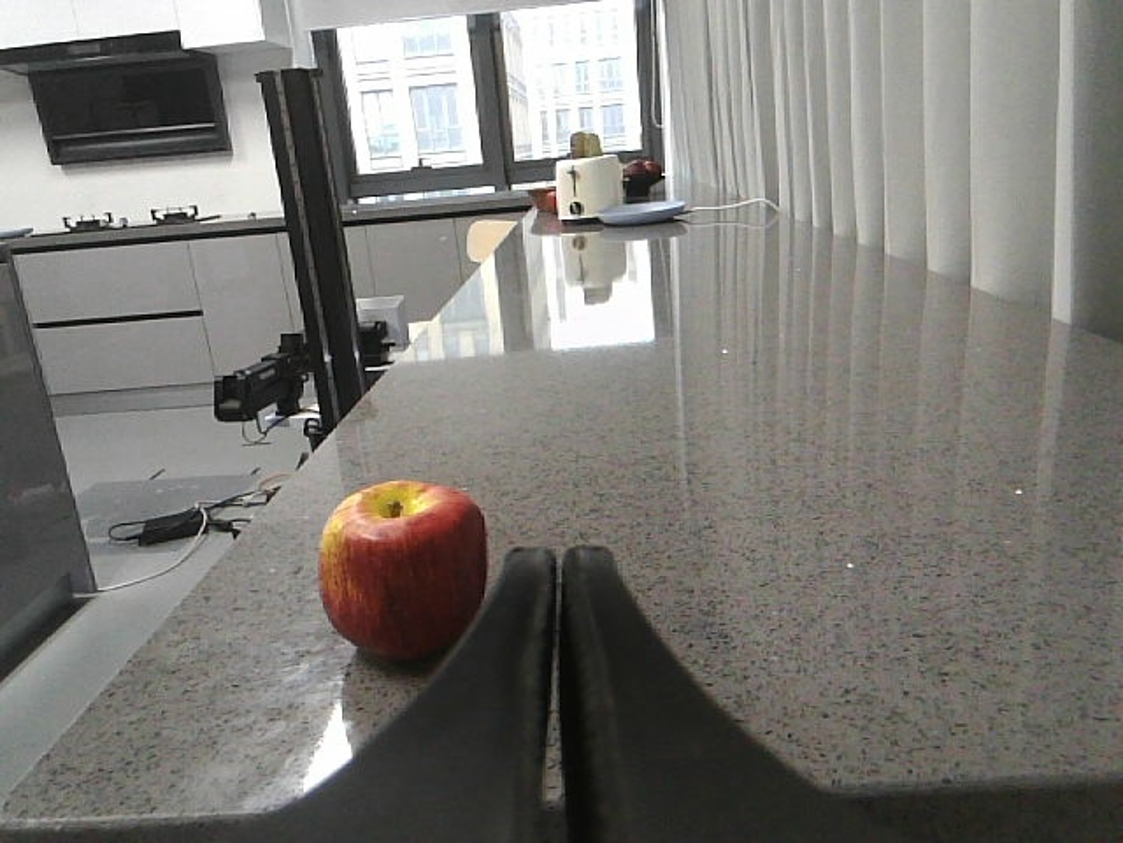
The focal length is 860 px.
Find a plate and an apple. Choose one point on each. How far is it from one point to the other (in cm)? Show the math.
Plate: pixel (641, 211), depth: about 214.7 cm
Apple: pixel (406, 566), depth: about 34.1 cm
Offset in the image plane: about 58.1 cm
Depth offset = 214.7 - 34.1 = 180.6 cm
Straight-line distance = sqrt(offset in the image plane^2 + depth offset^2) = sqrt(58.1^2 + 180.6^2) = 189.7 cm
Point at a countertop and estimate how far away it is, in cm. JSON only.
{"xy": [788, 525], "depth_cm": 45.9}
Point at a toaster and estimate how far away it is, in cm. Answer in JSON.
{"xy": [590, 183], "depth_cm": 226.3}
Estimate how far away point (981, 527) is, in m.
0.435
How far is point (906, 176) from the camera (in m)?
1.226
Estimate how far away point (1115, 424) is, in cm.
55.3
